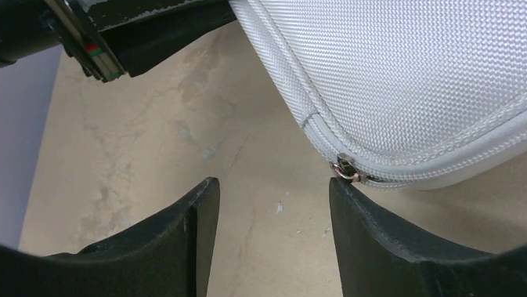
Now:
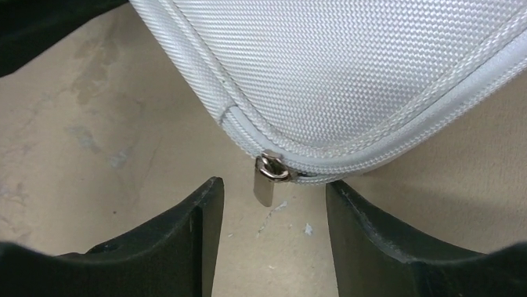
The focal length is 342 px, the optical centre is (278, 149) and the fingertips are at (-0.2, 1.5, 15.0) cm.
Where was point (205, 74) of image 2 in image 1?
[294, 84]
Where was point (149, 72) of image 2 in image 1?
[243, 78]
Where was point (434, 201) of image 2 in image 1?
[506, 227]
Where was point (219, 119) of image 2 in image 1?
[302, 124]
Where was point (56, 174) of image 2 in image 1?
[157, 159]
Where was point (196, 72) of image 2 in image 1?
[286, 82]
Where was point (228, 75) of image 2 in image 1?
[313, 87]
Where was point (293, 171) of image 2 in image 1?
[362, 173]
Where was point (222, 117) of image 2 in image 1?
[305, 123]
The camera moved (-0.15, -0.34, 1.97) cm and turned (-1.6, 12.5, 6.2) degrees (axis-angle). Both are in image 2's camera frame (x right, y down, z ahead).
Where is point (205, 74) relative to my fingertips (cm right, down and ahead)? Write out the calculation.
In image 1: (294, 84)
Lens distortion: small
Corrected for the turn = (294, 84) rotated by (1.6, -12.5, -6.2) degrees = (211, 76)
Disparity in x = 211 - 205 = 6 px, too small to triangulate
Depth: about 13.1 cm
Right of the camera = (x - centre x) * depth / focal length = (205 - 278) * 13.1 / 342 = -2.8 cm
Down from the camera = (y - centre y) * depth / focal length = (74 - 149) * 13.1 / 342 = -2.9 cm
From the fingertips = (right, down, depth) - fingertips = (-2.8, -2.9, 13.1) - (-0.2, 1.5, 15.0) = (-2.6, -4.4, -1.9) cm
Between the fingers? no
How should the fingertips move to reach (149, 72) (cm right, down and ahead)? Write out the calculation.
In image 1: (243, 78)
Lens distortion: small
Corrected for the turn = (243, 78) rotated by (1.6, -12.5, -6.2) degrees = (156, 73)
Disparity in x = 156 - 149 = 7 px, too small to triangulate
Depth: about 25.0 cm
Right of the camera = (x - centre x) * depth / focal length = (149 - 278) * 25.0 / 342 = -9.4 cm
Down from the camera = (y - centre y) * depth / focal length = (72 - 149) * 25.0 / 342 = -5.6 cm
From the fingertips = (right, down, depth) - fingertips = (-9.4, -5.6, 25.0) - (-0.2, 1.5, 15.0) = (-9.2, -7.1, 10.0) cm
Between the fingers? no
